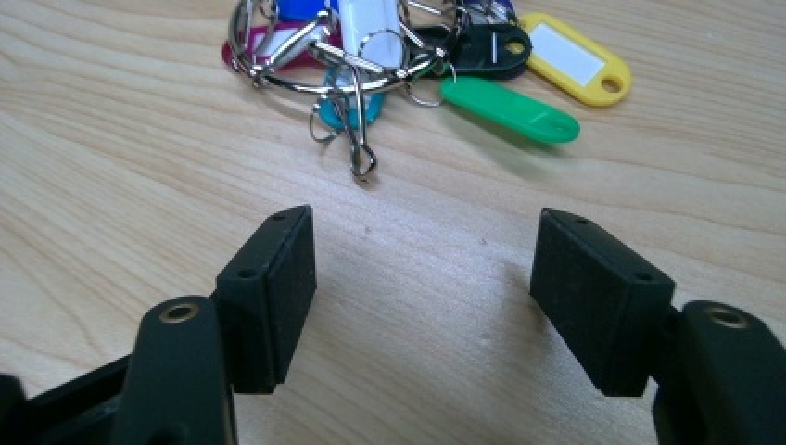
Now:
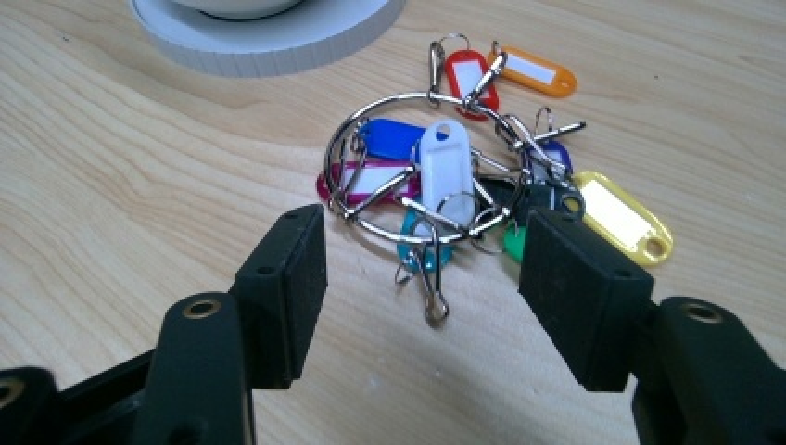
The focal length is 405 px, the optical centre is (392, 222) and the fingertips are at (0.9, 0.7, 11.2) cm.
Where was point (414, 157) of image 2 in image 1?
[330, 3]
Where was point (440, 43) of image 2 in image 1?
out of view
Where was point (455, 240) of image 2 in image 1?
[381, 87]
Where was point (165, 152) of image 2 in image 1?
[37, 35]
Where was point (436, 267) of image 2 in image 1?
[361, 121]
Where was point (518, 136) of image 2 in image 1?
out of view
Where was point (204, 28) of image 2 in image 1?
out of view
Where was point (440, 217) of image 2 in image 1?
[361, 62]
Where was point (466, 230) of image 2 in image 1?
[393, 72]
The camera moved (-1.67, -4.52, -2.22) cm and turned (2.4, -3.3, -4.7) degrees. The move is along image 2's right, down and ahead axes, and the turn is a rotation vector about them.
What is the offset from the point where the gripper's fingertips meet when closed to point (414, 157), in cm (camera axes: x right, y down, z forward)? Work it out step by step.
Same point in image 1: (330, 3)
Lens distortion: small
With the camera's turn undone = (330, 3) rotated by (-2.4, 3.3, 4.7) degrees = (372, 22)
Disparity in y = 22 - 157 = -135 px
Pixels from centre = 22 - 222 = -200 px
Depth = (focal length * move down - pixels from centre * move ahead) / disparity = (405 * (-4.52) - (-200) * (-2.22)) / (-135) = (-1830.6 - 444) / (-135) = -2274.6 / (-135) = 16.8 cm
Right of the camera = (x - centre x) * depth / focal length = (414 - 392) * 16.8 / 405 = 0.9 cm
Down from the camera = (y - centre y) * depth / focal length = (157 - 222) * 16.8 / 405 = -2.7 cm
From the fingertips = (right, down, depth) - fingertips = (0.9, -2.7, 16.8) - (0.9, 0.7, 11.2) = (0.0, -3.4, 5.6) cm
Between the fingers? no
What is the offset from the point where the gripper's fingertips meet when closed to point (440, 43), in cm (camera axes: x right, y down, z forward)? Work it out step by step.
Same point in image 1: out of view, so can't triangulate
Estimated depth: about 22.7 cm
Right of the camera = (x - centre x) * depth / focal length = (440 - 392) * 22.7 / 405 = 2.7 cm
Down from the camera = (y - centre y) * depth / focal length = (43 - 222) * 22.7 / 405 = -10.0 cm
From the fingertips = (right, down, depth) - fingertips = (2.7, -10.0, 22.7) - (0.9, 0.7, 11.2) = (1.8, -10.7, 11.5) cm
Between the fingers? no
